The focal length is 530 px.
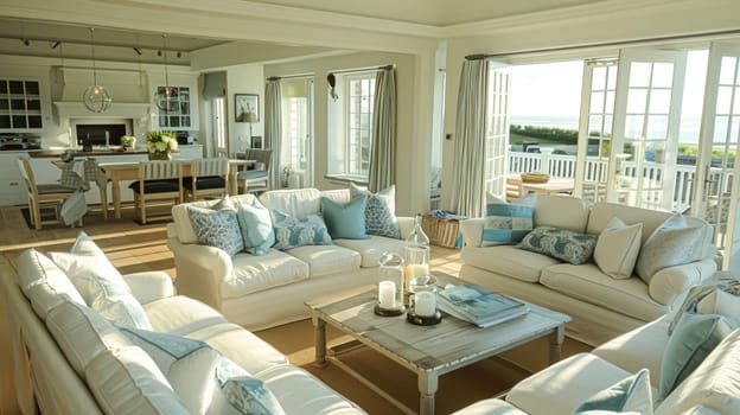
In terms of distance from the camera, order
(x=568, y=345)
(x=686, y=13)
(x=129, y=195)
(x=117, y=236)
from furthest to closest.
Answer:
1. (x=129, y=195)
2. (x=117, y=236)
3. (x=686, y=13)
4. (x=568, y=345)

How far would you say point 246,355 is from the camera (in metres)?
2.46

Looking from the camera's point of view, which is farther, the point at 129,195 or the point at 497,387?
the point at 129,195

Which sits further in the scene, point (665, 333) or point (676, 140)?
point (676, 140)

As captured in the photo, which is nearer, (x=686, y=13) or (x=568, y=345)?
(x=568, y=345)

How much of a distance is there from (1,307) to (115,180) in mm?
3499

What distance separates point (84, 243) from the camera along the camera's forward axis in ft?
9.80

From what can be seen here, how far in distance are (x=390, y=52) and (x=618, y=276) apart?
405 cm

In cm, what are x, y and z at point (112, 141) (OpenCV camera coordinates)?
(-527, -135, 1094)

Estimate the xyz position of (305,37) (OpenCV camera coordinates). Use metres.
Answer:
(-0.68, -1.79, 5.62)

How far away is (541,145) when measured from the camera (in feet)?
43.4

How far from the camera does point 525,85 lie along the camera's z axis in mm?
10773

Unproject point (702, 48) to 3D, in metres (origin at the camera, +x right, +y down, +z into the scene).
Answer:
(3.03, -1.45, 4.87)

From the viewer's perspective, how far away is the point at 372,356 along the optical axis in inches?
138

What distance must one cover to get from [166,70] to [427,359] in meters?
10.2

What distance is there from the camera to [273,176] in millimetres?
9812

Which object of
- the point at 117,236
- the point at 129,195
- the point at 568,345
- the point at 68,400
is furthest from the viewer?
the point at 129,195

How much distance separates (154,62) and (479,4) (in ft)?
24.2

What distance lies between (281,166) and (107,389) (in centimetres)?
873

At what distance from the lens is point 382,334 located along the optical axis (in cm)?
285

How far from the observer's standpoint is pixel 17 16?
13.9 ft

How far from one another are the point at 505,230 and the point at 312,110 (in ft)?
17.5

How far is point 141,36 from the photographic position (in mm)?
10273
